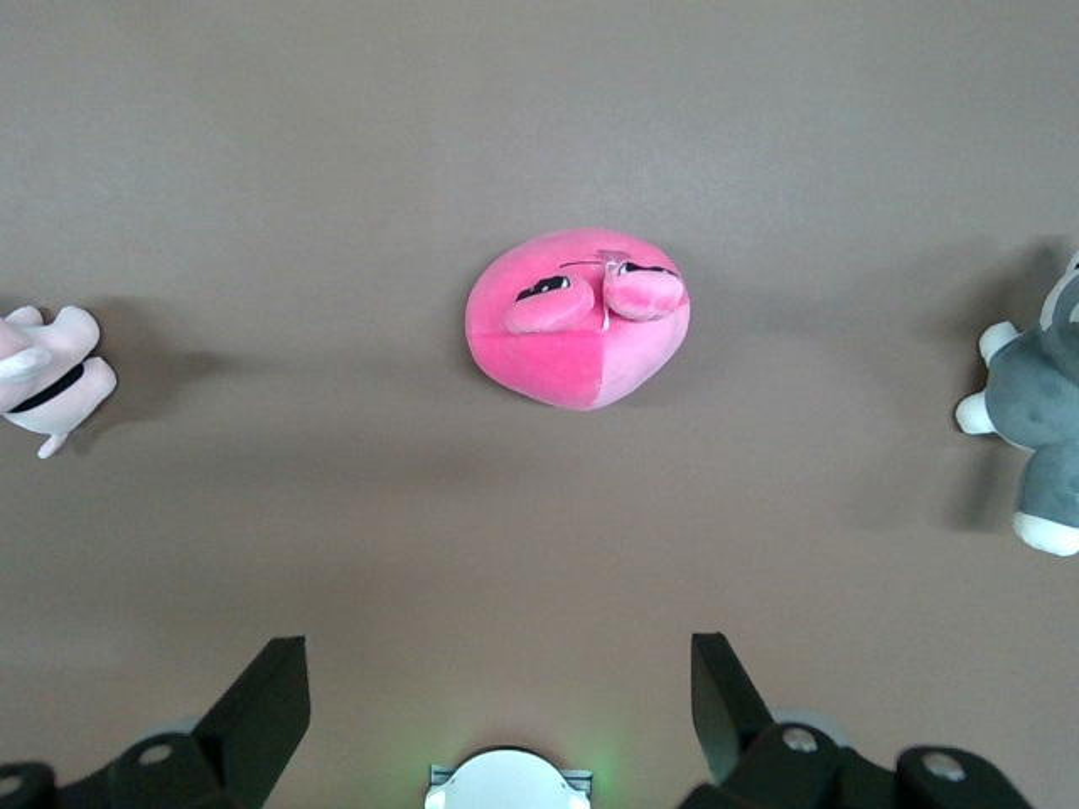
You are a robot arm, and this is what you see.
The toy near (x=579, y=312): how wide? 6.7 inches.
